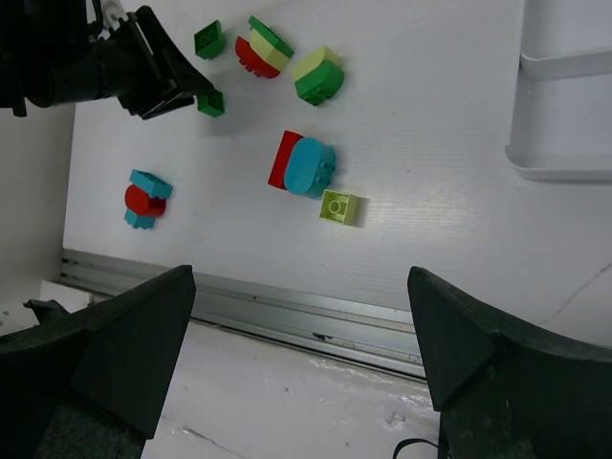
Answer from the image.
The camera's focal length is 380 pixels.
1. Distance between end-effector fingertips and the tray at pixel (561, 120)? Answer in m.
Approximately 0.277 meters.
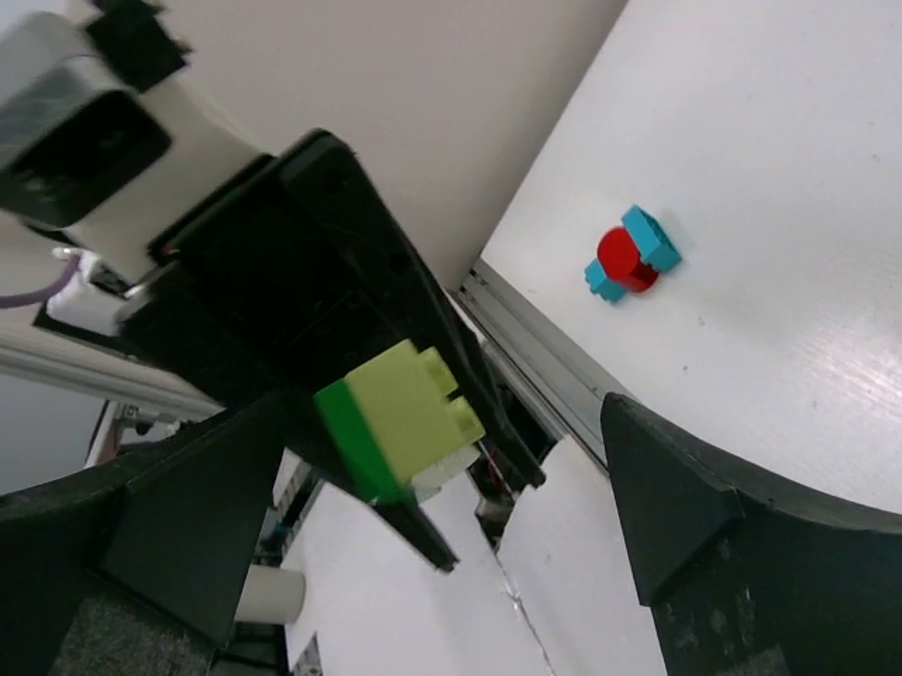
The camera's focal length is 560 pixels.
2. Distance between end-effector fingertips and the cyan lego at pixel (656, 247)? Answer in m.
Approximately 0.379 meters.
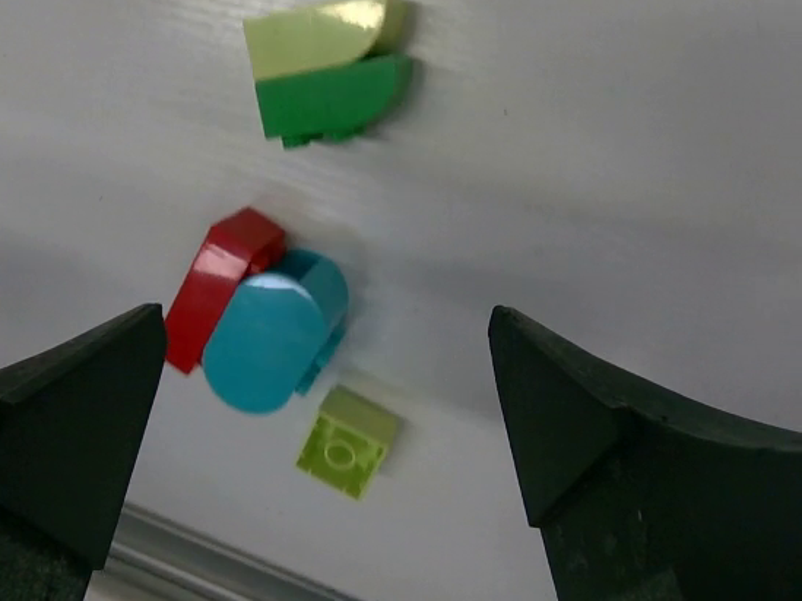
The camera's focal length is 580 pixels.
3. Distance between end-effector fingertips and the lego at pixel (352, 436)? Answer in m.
Approximately 0.099 meters.
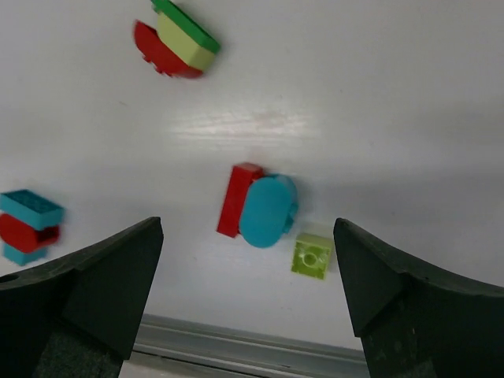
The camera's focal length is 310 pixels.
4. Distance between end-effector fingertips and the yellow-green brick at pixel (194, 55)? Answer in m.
Approximately 0.177 meters.
